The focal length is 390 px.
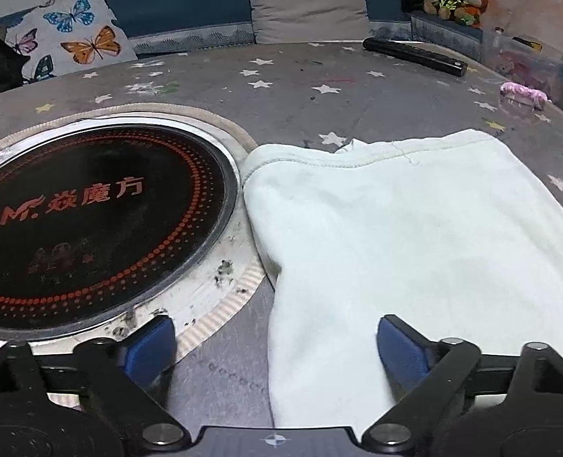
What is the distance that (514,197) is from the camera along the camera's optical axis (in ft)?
0.669

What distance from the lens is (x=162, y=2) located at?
4.946 ft

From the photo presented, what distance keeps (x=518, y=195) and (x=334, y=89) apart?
0.250 metres

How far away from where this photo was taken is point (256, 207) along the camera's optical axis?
20.5 centimetres

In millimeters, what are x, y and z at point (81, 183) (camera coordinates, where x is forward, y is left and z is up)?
(264, 150, 34)

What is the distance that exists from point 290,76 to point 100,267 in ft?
1.069

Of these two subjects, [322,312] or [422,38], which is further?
[422,38]

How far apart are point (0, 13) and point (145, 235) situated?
1.990 metres

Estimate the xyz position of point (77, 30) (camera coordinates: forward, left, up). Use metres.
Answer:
(1.260, 0.814, 0.795)

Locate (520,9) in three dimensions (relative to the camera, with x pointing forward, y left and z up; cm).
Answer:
(133.9, -110.7, 101.2)

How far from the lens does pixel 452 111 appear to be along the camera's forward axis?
0.375 m

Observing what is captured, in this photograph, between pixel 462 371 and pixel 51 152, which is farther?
pixel 51 152

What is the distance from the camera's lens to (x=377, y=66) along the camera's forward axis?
483mm

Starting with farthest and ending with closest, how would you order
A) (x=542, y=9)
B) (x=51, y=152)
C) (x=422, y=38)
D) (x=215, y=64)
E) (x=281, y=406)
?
(x=422, y=38), (x=542, y=9), (x=215, y=64), (x=51, y=152), (x=281, y=406)

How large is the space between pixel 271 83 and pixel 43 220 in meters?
0.282

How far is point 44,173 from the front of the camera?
277 mm

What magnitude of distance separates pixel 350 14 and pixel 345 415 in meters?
1.924

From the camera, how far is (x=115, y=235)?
8.71 inches

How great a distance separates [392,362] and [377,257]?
62 mm

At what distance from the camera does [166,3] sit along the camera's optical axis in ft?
4.981

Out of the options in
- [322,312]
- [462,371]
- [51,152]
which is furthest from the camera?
[51,152]

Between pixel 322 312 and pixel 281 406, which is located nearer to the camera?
pixel 281 406

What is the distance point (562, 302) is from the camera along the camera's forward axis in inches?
5.86
